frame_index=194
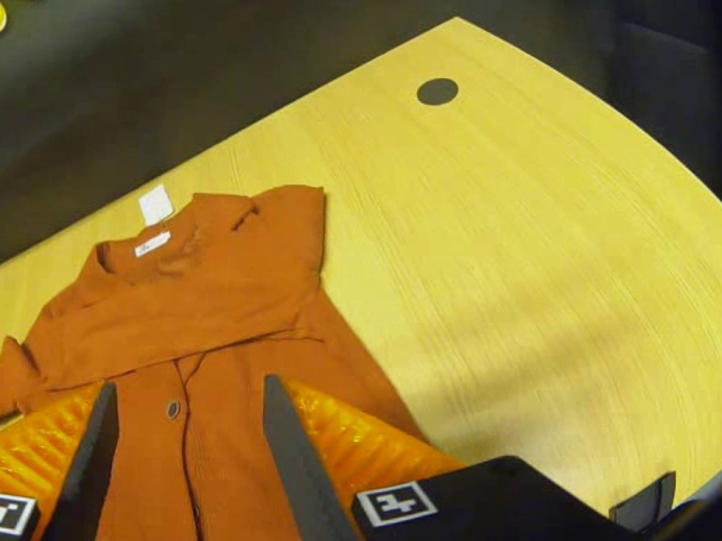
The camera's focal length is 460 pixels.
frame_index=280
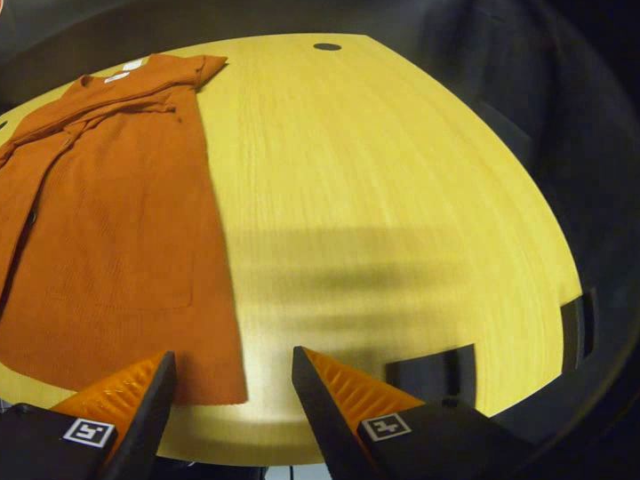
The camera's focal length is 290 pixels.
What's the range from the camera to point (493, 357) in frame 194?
14.2 inches, roughly.

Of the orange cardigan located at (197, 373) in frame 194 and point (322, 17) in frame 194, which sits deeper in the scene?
Farther: point (322, 17) in frame 194

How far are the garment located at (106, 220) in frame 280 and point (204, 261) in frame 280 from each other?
Looks like 4.1 inches.

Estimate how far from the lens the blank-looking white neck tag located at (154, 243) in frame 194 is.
21.5 inches.

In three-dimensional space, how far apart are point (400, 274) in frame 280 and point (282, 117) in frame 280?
Looks like 8.7 inches.

